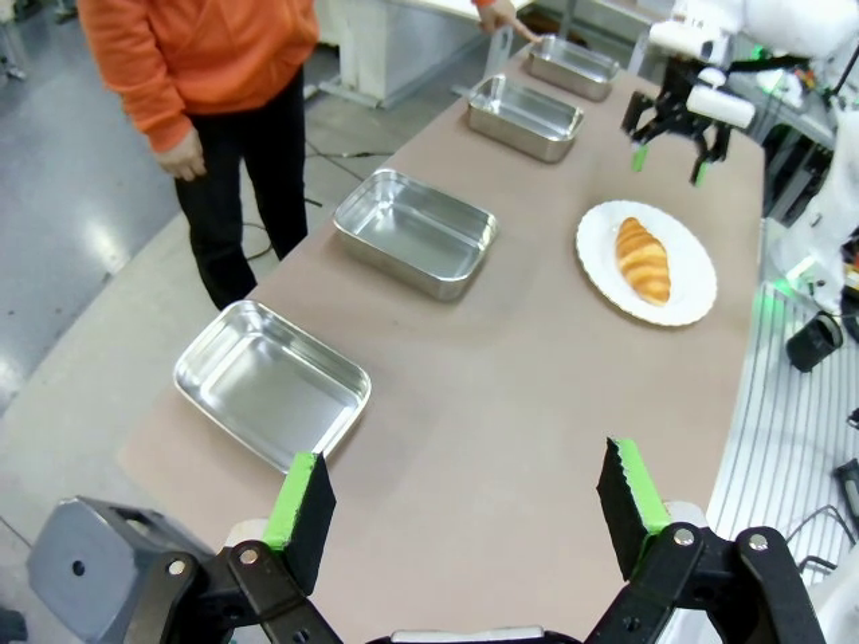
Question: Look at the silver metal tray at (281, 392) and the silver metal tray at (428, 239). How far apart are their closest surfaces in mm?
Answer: 122

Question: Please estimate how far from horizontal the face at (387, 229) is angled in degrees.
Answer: 7

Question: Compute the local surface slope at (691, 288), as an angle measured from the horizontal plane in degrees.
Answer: 9

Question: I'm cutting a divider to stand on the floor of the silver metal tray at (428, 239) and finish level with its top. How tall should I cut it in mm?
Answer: 51

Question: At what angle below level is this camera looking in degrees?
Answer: 58

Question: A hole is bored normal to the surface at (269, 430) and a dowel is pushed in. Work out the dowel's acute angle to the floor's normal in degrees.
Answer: 1

